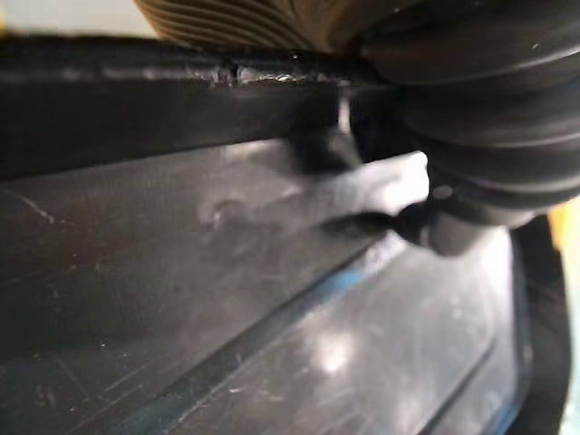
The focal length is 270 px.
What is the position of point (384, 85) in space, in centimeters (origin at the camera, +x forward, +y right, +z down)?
(6.3, 2.0, -3.3)

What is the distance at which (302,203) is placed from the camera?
89 mm

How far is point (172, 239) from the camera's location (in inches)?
2.65

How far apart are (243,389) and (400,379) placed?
2.73 inches

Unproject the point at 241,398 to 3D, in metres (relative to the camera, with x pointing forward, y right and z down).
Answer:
(0.079, -0.017, 0.050)

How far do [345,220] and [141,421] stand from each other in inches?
3.17

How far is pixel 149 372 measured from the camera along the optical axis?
0.218ft

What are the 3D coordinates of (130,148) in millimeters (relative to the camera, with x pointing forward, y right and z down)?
(55, -34, -16)

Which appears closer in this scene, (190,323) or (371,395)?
(190,323)

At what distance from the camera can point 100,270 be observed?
6.1 cm

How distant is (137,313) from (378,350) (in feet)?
0.28

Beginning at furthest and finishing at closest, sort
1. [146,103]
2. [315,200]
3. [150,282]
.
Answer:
[315,200], [150,282], [146,103]

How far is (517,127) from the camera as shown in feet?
0.14

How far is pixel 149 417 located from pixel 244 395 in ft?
0.08

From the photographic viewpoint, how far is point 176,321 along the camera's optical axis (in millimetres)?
69

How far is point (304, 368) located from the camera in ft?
0.30

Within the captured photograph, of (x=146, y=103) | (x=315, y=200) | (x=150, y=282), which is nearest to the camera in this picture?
(x=146, y=103)

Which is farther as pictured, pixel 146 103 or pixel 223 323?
pixel 223 323

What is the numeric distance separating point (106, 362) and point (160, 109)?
2.25 inches

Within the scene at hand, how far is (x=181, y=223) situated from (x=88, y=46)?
4.0 centimetres

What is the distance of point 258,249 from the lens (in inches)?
3.19

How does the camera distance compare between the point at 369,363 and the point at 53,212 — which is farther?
the point at 369,363

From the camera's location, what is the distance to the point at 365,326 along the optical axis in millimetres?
104
